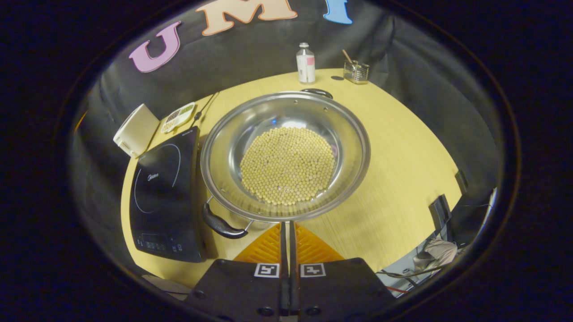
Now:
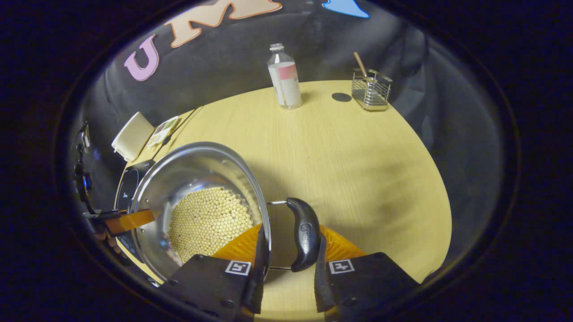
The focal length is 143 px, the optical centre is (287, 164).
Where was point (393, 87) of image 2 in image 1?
[369, 70]
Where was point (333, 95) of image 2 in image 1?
[331, 77]
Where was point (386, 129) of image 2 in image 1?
[371, 92]
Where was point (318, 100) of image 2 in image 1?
[323, 80]
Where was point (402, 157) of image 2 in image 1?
[386, 103]
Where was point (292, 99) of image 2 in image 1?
[312, 78]
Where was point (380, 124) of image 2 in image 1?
[367, 90]
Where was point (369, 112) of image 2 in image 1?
[357, 85]
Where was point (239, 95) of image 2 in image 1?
[255, 81]
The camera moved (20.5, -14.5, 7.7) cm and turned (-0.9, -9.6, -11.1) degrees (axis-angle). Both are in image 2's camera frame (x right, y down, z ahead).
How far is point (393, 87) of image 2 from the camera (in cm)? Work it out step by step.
Same point in image 1: (369, 70)
Lens distortion: too large to triangulate
Depth by eye ≈ 37.6 cm
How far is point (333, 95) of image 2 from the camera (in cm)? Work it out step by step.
Same point in image 1: (331, 77)
Lens distortion: too large to triangulate
Depth by eye ≈ 34.6 cm
